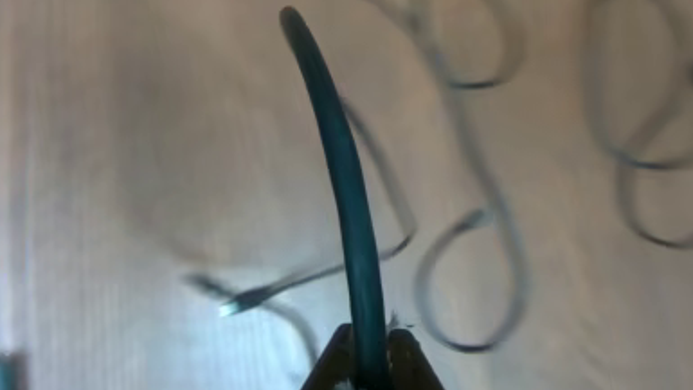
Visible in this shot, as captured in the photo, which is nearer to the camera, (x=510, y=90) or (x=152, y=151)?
(x=152, y=151)

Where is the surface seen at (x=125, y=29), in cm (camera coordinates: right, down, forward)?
(-17.7, -13.3, 47.0)

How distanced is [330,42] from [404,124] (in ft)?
0.324

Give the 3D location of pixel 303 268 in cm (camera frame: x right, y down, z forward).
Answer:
(-3.5, 6.0, 49.6)

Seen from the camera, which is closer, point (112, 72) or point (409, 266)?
point (112, 72)

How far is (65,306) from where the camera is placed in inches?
17.74

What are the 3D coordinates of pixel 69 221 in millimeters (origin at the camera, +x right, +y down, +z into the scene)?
(-207, 19, 453)

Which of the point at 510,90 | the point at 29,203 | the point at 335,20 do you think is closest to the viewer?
the point at 29,203

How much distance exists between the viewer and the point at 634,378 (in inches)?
22.50

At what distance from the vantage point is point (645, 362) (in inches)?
22.66

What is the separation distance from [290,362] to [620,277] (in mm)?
332

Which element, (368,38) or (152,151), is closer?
(152,151)

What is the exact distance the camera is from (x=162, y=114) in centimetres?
47.4

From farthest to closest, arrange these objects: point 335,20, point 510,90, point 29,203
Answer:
1. point 510,90
2. point 335,20
3. point 29,203

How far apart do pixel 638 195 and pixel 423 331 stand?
268 mm

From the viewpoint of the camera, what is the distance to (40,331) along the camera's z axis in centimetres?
44.5

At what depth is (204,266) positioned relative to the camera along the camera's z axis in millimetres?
477

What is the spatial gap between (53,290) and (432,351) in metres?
0.308

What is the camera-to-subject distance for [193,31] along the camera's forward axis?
48.3 cm

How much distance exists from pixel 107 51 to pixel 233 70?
0.098m

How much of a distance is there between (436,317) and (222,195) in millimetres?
214

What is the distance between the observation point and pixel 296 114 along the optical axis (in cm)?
50.1

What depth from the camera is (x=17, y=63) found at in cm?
44.9
